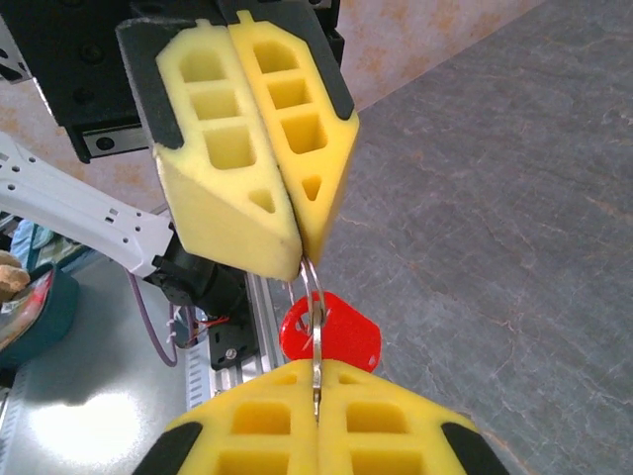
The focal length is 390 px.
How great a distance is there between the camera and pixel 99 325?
0.67m

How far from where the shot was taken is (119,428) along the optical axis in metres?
0.52

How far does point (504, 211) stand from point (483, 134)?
0.14m

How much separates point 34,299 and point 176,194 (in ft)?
2.49

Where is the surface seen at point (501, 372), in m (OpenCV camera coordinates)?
(0.169, 0.129, 0.357)

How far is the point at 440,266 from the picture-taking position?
0.44m

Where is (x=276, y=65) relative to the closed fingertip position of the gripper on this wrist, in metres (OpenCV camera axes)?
(-0.012, -0.081, 0.012)

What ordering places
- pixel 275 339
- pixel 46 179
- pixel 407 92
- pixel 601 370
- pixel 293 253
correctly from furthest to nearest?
1. pixel 407 92
2. pixel 275 339
3. pixel 46 179
4. pixel 601 370
5. pixel 293 253

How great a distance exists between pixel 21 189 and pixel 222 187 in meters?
0.39

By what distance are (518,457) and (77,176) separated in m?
0.77

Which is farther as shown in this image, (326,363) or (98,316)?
(98,316)

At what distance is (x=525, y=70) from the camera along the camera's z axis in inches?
21.92

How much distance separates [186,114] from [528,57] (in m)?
0.64

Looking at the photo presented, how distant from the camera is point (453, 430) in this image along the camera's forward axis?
0.06 meters

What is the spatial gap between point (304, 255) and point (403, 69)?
722 millimetres

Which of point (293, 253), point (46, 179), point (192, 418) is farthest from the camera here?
point (46, 179)

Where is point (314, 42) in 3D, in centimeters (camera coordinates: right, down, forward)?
(-0.2, -5.3, 10.6)

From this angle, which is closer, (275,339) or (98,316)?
(275,339)

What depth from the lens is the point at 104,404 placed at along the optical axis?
0.56 m

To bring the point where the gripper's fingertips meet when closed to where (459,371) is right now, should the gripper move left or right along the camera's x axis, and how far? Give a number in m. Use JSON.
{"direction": "right", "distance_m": 0.135}

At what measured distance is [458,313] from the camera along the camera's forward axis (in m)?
0.41

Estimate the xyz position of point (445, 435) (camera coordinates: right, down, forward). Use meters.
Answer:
(0.020, 0.032, 0.061)

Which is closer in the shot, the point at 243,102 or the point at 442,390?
the point at 243,102

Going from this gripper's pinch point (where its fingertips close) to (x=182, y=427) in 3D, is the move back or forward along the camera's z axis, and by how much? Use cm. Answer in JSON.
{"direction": "back", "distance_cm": 3.0}

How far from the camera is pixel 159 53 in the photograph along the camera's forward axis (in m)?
0.09

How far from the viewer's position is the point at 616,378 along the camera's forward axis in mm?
317

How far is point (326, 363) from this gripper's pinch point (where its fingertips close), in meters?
0.008
